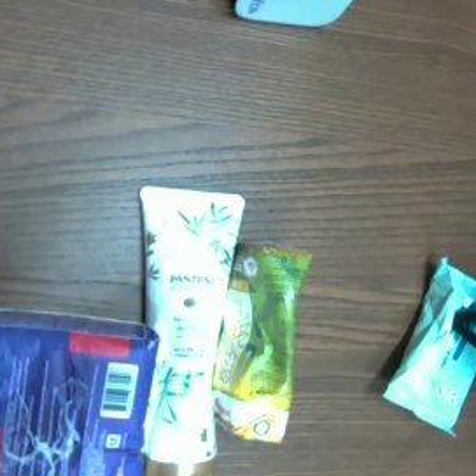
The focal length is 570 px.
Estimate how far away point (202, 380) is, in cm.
38.0
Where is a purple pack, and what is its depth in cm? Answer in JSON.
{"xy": [48, 389], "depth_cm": 33.5}
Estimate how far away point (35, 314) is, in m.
0.366
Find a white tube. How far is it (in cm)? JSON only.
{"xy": [191, 217], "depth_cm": 41.2}
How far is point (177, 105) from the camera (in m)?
0.433
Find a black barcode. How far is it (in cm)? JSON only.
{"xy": [121, 378], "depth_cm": 35.1}
